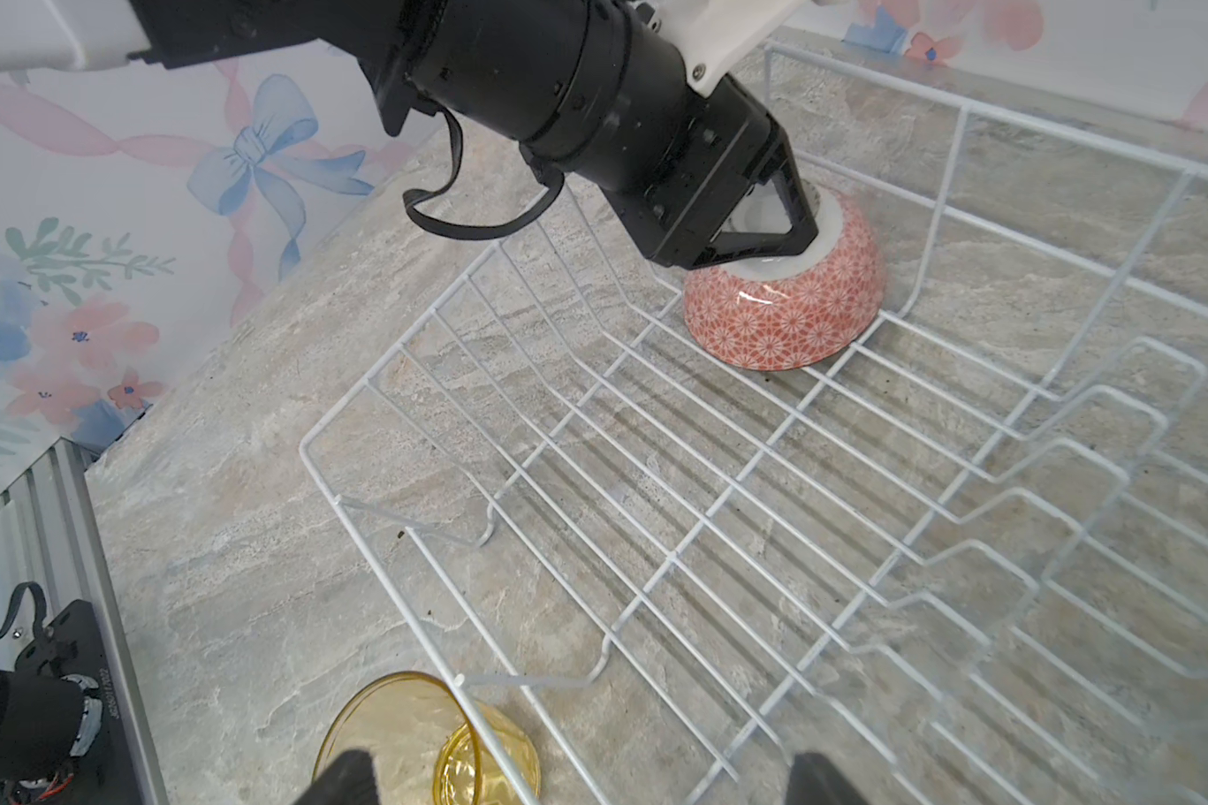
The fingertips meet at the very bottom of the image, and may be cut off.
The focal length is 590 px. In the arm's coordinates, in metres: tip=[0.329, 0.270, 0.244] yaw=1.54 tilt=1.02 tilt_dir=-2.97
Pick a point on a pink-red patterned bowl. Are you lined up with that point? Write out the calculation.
Pink-red patterned bowl: pixel (786, 319)
Spot straight below the gripper: (726, 798)
Offset right in the picture ≈ 0.065 m
Offset up in the picture ≈ 0.213 m
Picture right, in the arm's axes = (cos(yaw), sin(yaw)) = (cos(1.54), sin(1.54)) = (0.031, 1.000)
Picture up, in the arm's axes = (-sin(yaw), cos(yaw)) = (-1.000, 0.031)
Move = offset right × picture right + offset up × picture up = 0.065 × (0.031, 1.000) + 0.213 × (-1.000, 0.031) = (-0.211, 0.072) m
New position = tip + move = (0.329, 0.270) + (-0.211, 0.072) = (0.118, 0.342) m
Distance to move = √((-0.211)² + 0.072²) = 0.223 m
Lined up (within 0.02 m)? 0.223 ≥ 0.02, so no
